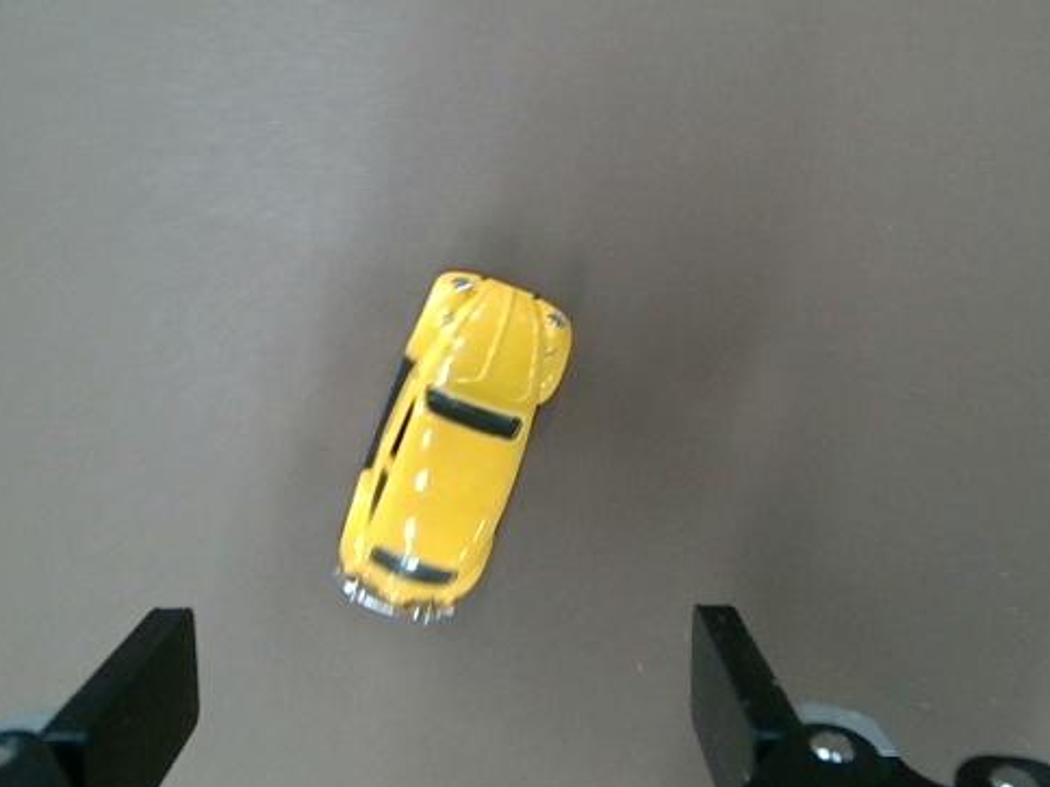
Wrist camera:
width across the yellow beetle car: 4.5 cm
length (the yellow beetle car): 11.1 cm
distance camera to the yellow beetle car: 24.6 cm
